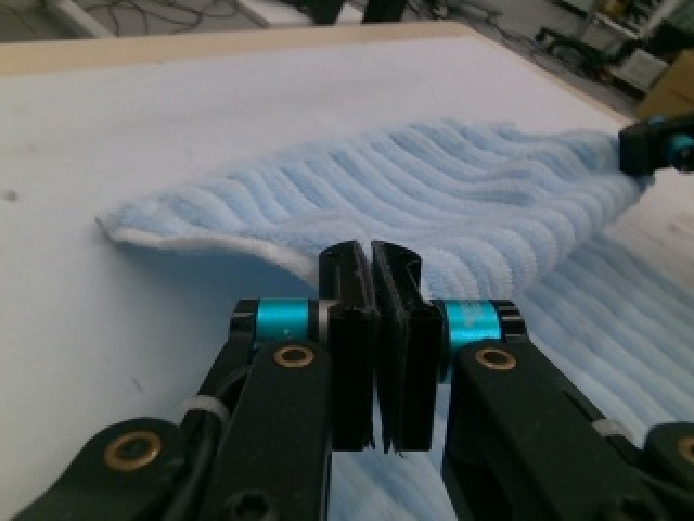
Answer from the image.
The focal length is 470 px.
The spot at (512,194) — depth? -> 0.238 metres.
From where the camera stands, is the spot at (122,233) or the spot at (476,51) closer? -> The spot at (122,233).
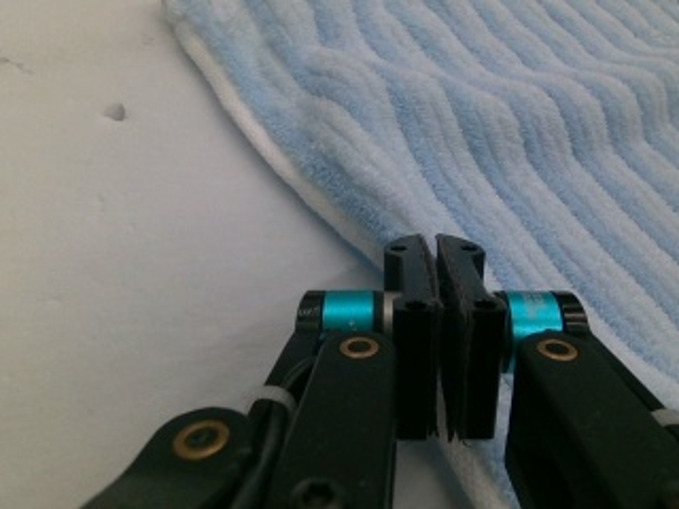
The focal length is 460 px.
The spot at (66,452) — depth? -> 0.090 metres.
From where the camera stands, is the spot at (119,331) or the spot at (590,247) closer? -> The spot at (119,331).
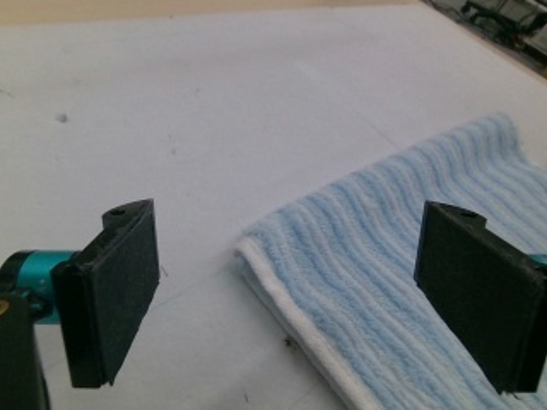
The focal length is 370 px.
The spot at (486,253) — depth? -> 0.080 metres.
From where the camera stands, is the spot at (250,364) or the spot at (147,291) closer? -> The spot at (147,291).
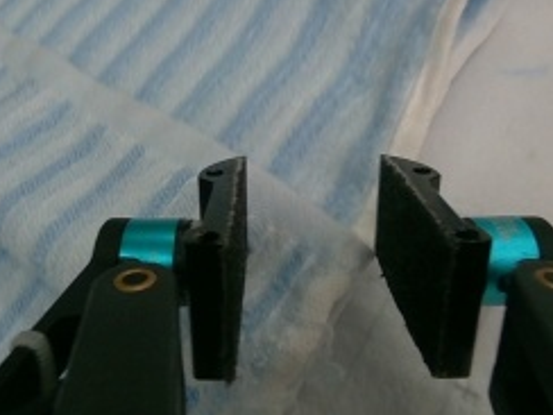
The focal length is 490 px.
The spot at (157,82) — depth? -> 0.160 metres.
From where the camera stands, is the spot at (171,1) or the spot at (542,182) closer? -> The spot at (542,182).
